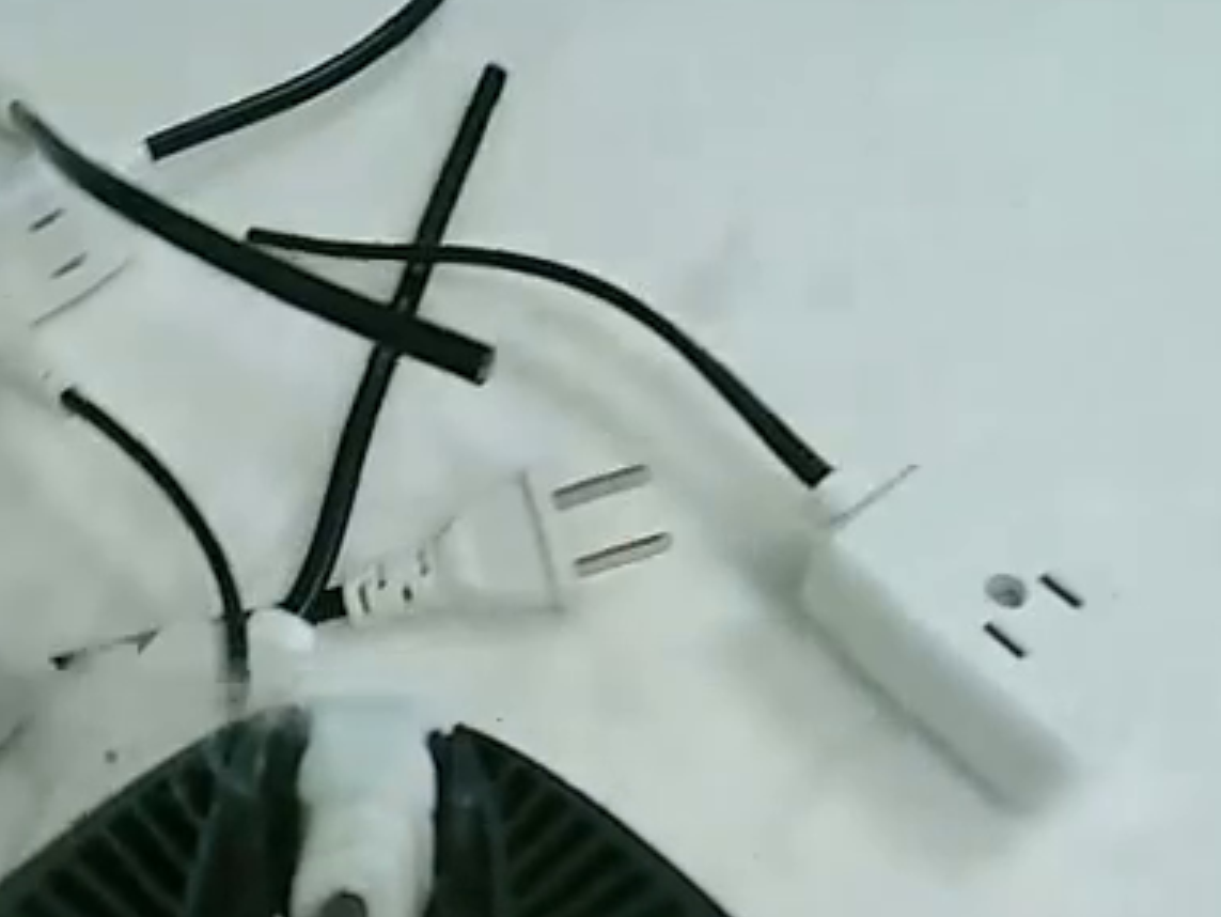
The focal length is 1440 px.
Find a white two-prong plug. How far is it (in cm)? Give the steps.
Position in the image: (953, 614)
Edge pixels: (825, 490), (1091, 731)
Size in pixels = sqrt((1091 - 825)**2 + (731 - 490)**2) = 359 px
Actual size ~ 5.1 cm
Depth = focal length * actual size / size in pixels = 1440 * 5.1 / 359 = 20.5 cm
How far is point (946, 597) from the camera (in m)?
0.207
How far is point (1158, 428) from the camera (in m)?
0.238
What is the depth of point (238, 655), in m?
0.221
